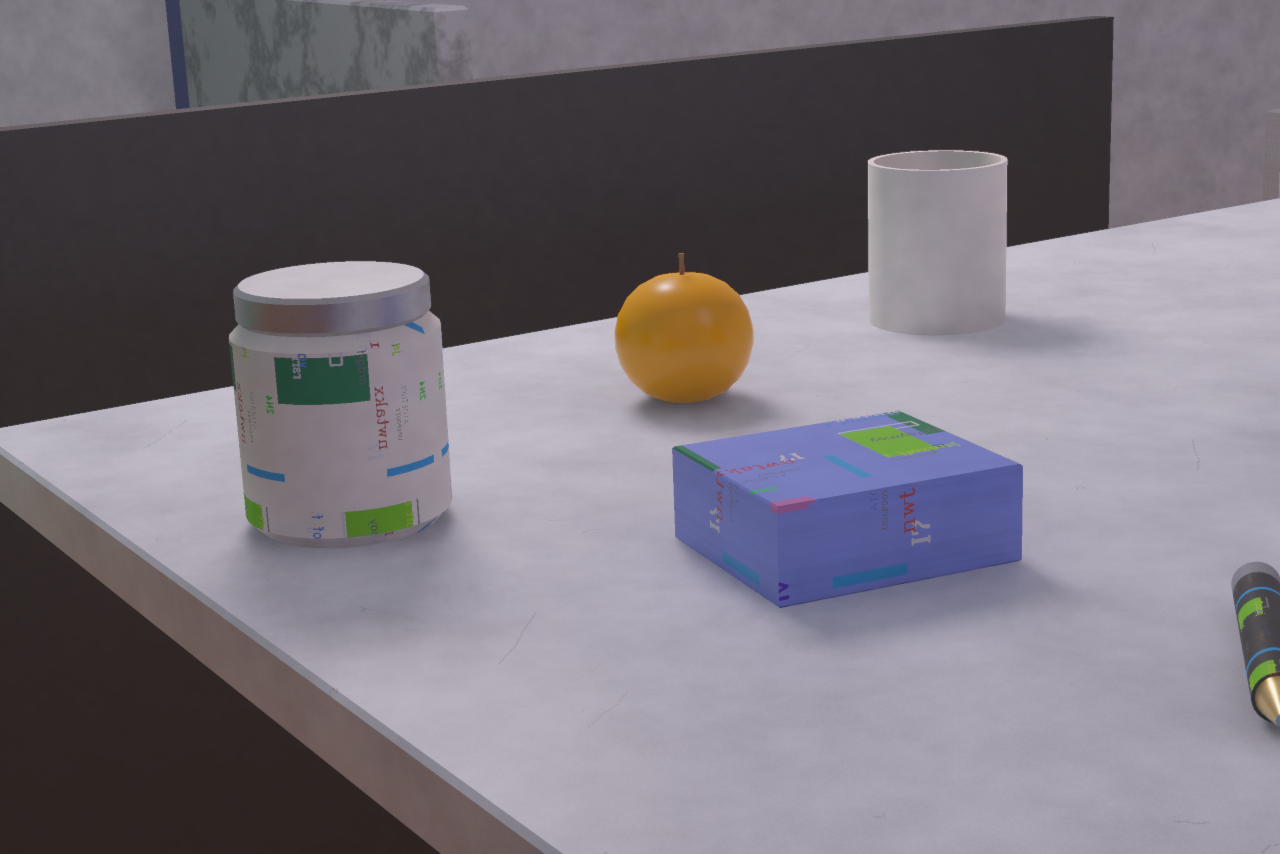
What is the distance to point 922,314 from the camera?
42.96 inches

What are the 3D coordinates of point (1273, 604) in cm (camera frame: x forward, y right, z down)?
(64.6, 20.3, 5.7)

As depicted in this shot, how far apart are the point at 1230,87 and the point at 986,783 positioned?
13.316 ft

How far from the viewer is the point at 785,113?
1469 mm

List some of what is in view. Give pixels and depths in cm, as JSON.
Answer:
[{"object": "box", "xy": [847, 506], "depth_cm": 70.5}]

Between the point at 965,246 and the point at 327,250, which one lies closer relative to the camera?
the point at 965,246

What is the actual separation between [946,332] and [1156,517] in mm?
321

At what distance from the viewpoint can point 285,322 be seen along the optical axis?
762mm

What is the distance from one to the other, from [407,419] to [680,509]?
4.37 inches

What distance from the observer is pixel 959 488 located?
2.371 ft

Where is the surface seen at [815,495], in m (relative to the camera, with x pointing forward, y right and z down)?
(0.705, 0.061, 0.024)

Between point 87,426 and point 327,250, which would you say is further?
point 327,250

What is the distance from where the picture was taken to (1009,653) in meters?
0.657

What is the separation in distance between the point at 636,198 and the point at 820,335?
13.54 inches

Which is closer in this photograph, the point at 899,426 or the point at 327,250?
the point at 899,426

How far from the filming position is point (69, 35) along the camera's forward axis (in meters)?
3.839

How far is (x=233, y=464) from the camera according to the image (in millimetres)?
904

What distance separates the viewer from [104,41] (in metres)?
3.855
